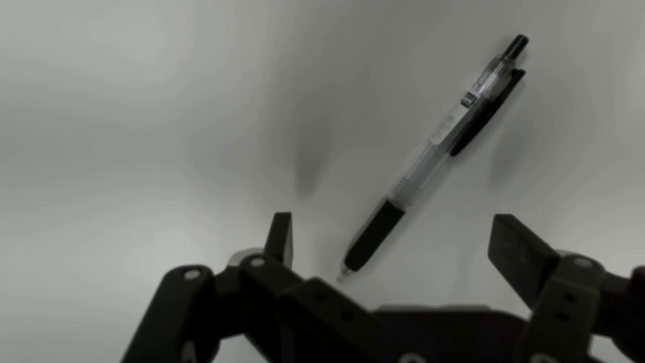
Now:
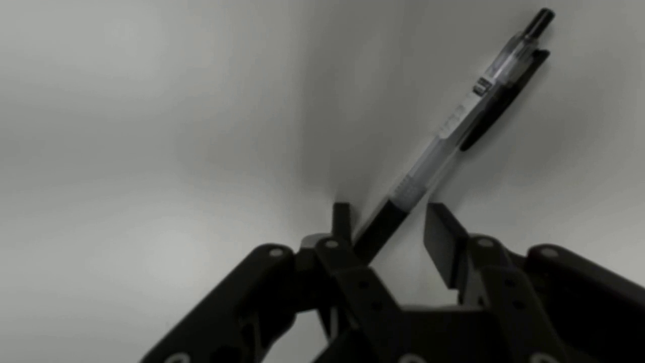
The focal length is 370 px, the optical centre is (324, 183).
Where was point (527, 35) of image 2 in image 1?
[506, 57]
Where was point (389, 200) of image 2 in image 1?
[387, 201]
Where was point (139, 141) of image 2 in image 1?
[165, 144]
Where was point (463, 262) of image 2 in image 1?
on the gripper
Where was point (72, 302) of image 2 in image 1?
[91, 296]
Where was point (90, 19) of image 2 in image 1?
[130, 36]
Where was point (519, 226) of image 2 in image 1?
hidden
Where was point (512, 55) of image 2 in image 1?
[494, 73]
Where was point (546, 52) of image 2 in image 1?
[522, 71]
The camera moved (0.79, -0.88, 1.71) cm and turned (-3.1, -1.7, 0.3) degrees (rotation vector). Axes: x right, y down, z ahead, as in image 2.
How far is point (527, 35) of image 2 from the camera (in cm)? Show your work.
Same point in image 1: (506, 57)
Lens distortion: small
With the camera's turn undone = (506, 57) rotated by (3.1, 1.7, -0.3) degrees = (523, 31)
Parallax in x = 523 - 527 = -4 px, too small to triangulate
Estimated depth ≈ 13.4 cm
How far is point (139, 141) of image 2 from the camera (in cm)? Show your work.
Same point in image 1: (165, 144)
Lens distortion: small
With the camera's turn undone = (165, 144) rotated by (3.1, 1.7, -0.3) degrees = (177, 125)
Parallax in x = 177 - 139 = 38 px
Pixels from centre = 177 - 324 = -147 px
Depth = (focal length · move right - pixels from centre · move ahead) / parallax = (370 · 0.79 - (-147) · 1.71) / 38 = (292.3 - (-251.37)) / 38 = 543.67 / 38 = 14.3 cm
